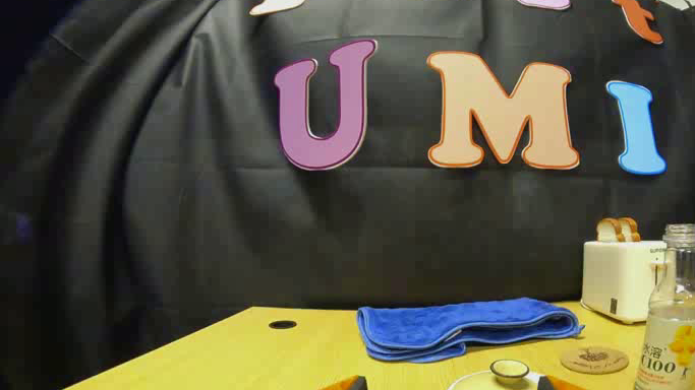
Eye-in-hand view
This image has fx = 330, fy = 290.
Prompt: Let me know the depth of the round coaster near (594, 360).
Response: 26.0cm.

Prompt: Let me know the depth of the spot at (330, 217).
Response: 71.3cm.

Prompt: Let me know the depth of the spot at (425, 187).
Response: 67.3cm.

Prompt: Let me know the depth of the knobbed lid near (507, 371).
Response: 16.4cm.

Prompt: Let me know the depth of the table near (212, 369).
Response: 35.6cm.

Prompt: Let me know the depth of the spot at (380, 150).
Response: 70.2cm.

